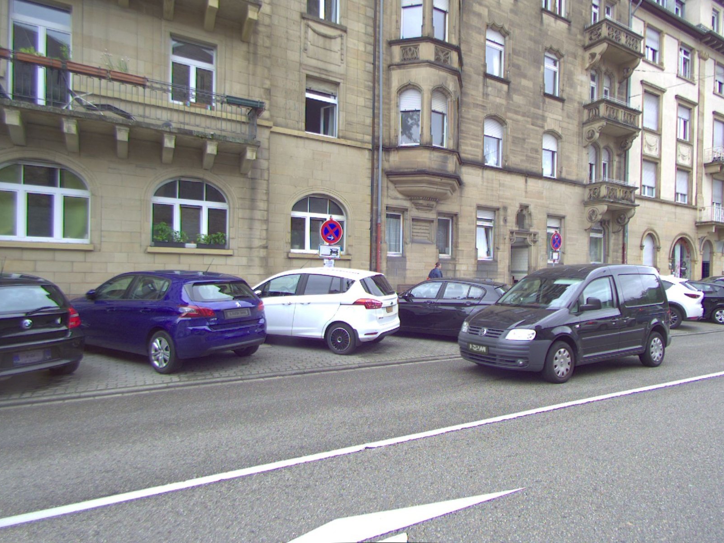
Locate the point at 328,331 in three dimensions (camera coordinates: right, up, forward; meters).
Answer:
(-0.63, -1.11, 8.55)

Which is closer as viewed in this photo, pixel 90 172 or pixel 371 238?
pixel 90 172

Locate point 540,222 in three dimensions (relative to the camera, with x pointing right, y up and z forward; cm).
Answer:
(805, 210, 1957)

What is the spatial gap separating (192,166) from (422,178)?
24.2 feet

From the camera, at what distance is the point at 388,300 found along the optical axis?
29.6ft

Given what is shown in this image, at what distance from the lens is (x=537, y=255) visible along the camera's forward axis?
64.0 feet

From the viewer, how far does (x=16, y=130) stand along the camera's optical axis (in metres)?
10.4

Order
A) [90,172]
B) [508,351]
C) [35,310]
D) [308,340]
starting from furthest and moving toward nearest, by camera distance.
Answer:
[90,172] > [308,340] > [508,351] > [35,310]

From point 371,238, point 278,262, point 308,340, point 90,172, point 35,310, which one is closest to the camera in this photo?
point 35,310

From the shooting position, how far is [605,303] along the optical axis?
7030mm

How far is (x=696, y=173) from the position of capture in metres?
26.1

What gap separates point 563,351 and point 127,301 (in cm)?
679

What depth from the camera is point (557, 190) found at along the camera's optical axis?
20.1m

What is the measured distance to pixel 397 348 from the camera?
8.99 metres

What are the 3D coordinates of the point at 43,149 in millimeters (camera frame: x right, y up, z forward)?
(-7458, 2747, 10993)

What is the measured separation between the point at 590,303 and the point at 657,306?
204cm

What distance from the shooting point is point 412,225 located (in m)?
16.5

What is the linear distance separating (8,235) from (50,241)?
0.88 metres

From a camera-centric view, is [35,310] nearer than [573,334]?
Yes

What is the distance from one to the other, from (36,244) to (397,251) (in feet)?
34.3

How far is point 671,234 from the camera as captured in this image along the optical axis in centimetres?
2475

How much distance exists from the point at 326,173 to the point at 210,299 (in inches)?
340

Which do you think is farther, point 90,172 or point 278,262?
point 278,262
